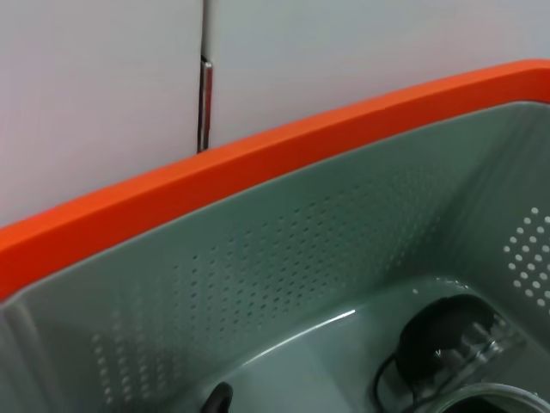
The estimated depth of the point at 255,285 from the camera is 29.6 cm.
Going straight from the point at 312,180 to the point at 308,344 covers 15.6 cm.
The depth at the point at 83,160 is 21.5 cm.
Depth comparison of the point at 174,173 and the point at 517,127: the farther is the point at 517,127.
